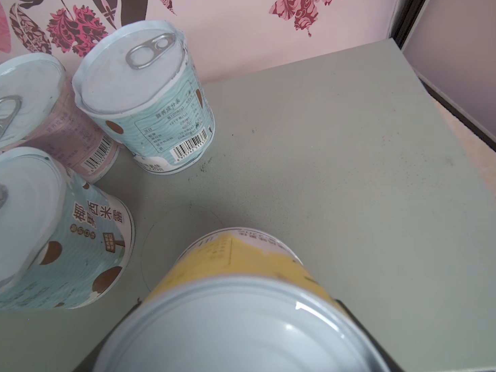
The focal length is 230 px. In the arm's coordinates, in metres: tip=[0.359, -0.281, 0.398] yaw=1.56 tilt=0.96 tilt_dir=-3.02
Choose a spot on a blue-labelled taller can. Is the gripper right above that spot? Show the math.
Blue-labelled taller can: at (137, 88)
Going straight down, the gripper lands at: (242, 317)
Offset right in the image ≈ -0.047 m
Offset up in the image ≈ 0.106 m
Image right, in the arm's axes = (cos(yaw), sin(yaw)) = (cos(1.56), sin(1.56)) = (0.011, 1.000)
Image up, in the arm's axes = (-sin(yaw), cos(yaw)) = (-1.000, 0.011)
Move = offset right · image right + offset up · image up = -0.047 · (0.011, 1.000) + 0.106 · (-1.000, 0.011) = (-0.107, -0.046) m
New position = tip + move = (0.359, -0.281) + (-0.107, -0.046) = (0.252, -0.327) m
Distance to move = √((-0.107)² + (-0.046)²) = 0.116 m
Lined up (within 0.02 m)? 0.116 ≥ 0.02, so no
